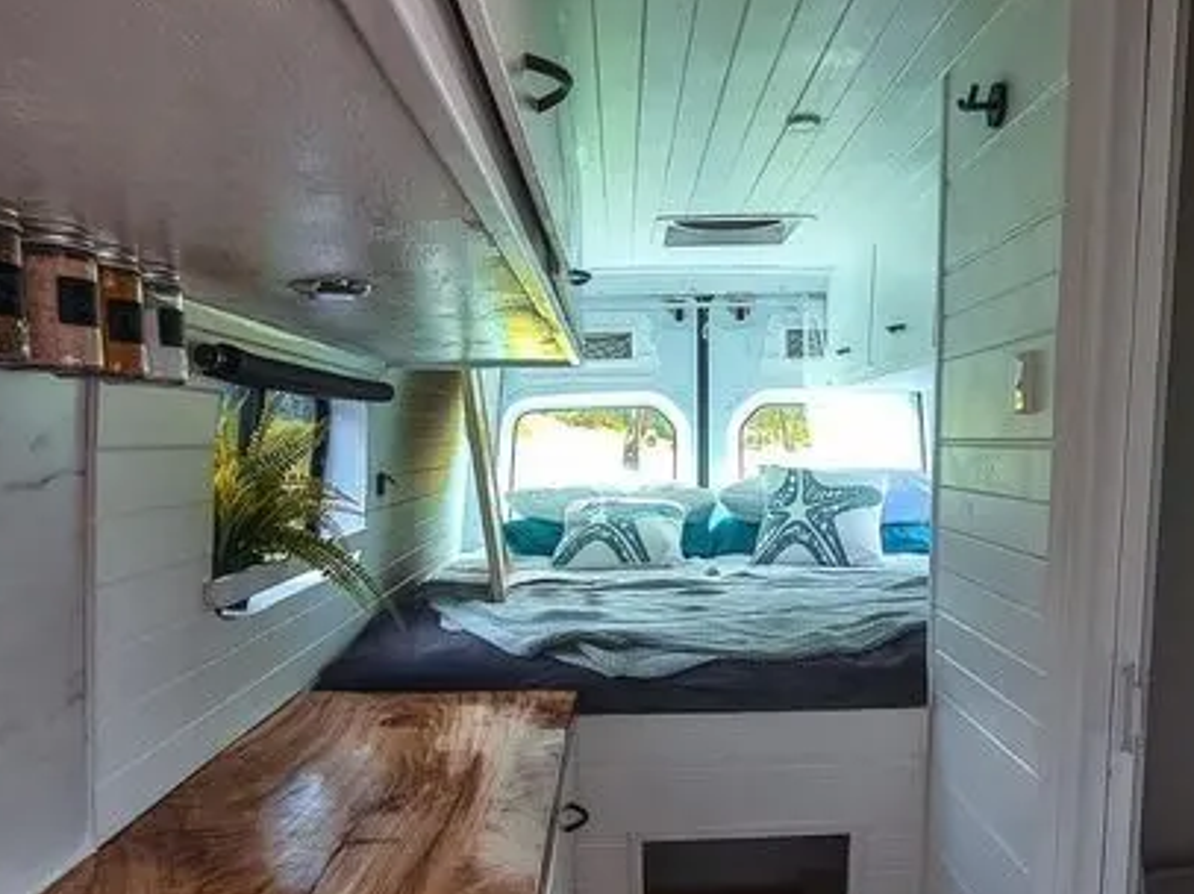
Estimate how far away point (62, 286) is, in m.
1.06
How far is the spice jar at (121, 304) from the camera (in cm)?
116.9
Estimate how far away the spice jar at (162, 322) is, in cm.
130.4
